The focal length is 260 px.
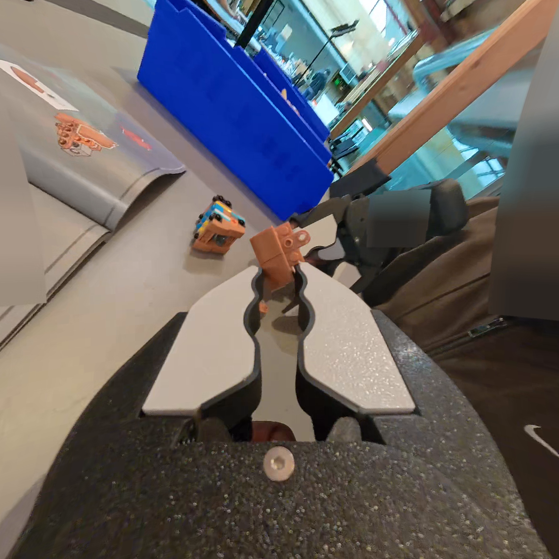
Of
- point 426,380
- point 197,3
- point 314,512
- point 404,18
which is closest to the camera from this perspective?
point 314,512

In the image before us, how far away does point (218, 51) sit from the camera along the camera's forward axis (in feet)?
1.00

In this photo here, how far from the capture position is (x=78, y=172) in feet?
0.50

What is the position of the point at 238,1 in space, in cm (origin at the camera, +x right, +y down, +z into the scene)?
(-59.2, -399.8, 388.1)

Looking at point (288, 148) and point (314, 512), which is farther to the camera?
point (288, 148)

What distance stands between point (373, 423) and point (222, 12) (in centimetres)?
456.9

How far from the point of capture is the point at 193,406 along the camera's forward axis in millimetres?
63

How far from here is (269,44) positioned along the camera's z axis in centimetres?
507.4

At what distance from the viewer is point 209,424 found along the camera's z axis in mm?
59

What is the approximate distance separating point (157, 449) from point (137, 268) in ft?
0.49

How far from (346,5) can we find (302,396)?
7218 mm

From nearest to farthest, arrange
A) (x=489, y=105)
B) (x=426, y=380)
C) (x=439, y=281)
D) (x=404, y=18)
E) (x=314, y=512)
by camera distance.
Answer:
(x=314, y=512), (x=426, y=380), (x=439, y=281), (x=489, y=105), (x=404, y=18)

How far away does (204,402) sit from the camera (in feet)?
0.21

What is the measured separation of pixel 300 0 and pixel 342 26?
2752 mm

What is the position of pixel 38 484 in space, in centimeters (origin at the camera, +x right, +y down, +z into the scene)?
(-8.7, 7.5, 9.3)

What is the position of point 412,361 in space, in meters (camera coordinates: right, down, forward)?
(0.038, 0.024, 0.074)

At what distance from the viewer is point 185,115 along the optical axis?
0.36 m

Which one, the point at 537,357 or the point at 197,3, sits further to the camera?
the point at 197,3

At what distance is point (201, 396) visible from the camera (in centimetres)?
6.5

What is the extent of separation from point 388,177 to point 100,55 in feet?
3.24

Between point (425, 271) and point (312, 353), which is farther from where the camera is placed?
point (425, 271)

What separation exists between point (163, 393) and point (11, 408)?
0.272 feet

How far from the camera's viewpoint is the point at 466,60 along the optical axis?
1.46 metres
